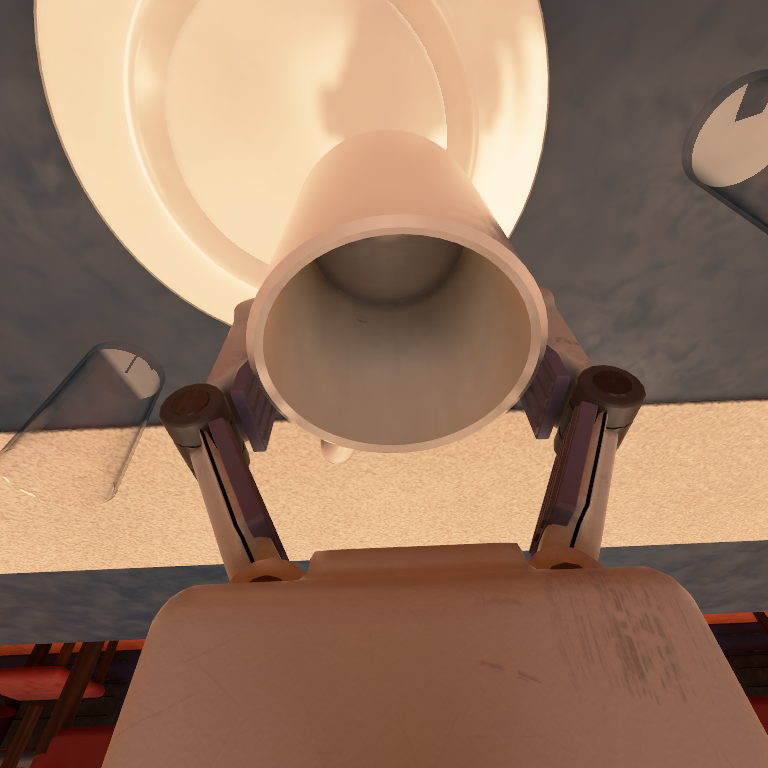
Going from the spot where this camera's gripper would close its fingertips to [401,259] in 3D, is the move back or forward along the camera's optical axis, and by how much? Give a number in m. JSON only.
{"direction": "forward", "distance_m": 0.038}

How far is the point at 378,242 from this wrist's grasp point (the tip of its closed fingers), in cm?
5.3

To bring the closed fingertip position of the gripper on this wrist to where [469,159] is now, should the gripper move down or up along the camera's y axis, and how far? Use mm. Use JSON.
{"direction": "up", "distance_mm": 113}

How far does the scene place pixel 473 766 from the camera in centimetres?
4.1

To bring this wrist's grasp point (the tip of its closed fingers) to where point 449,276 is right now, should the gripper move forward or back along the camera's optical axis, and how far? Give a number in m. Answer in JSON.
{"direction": "forward", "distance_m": 0.042}

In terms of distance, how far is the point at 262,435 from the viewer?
0.377 feet

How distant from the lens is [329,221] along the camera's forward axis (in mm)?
87

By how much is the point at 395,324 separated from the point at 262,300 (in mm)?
89

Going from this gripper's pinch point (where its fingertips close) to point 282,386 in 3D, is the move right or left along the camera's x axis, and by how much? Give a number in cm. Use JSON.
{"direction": "left", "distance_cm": 3.2}

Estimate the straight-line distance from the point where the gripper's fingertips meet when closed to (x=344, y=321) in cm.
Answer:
4.0

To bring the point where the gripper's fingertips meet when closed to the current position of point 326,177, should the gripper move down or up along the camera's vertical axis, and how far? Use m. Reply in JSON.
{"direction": "up", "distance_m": 0.043}

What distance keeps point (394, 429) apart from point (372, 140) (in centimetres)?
9.2

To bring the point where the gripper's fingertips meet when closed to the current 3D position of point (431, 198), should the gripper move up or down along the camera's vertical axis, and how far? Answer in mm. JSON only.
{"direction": "up", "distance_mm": 25}

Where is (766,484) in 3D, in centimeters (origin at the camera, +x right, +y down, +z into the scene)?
(45.9, 12.1, 50.2)

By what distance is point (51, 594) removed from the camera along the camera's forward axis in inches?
26.41

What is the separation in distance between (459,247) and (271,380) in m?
0.10

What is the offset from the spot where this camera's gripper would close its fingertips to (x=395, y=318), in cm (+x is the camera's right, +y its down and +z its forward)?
(0.2, -1.3, 4.4)

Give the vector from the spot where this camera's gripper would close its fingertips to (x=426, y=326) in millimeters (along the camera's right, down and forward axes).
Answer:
(14, -8, 34)

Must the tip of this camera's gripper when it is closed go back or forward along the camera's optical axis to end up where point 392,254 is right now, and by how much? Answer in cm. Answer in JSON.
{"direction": "forward", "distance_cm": 3.6}

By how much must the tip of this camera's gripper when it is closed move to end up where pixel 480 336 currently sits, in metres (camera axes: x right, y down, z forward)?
(0.029, -0.001, 0.005)
